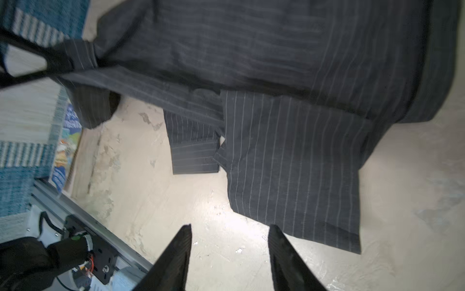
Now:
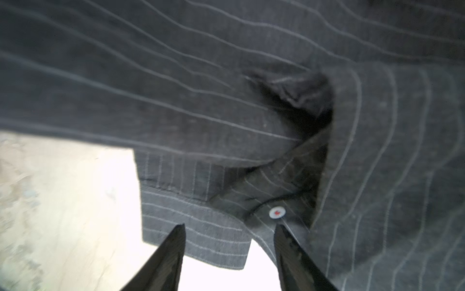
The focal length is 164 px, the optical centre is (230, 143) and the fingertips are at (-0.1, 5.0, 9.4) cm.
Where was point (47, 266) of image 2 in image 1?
[117, 201]
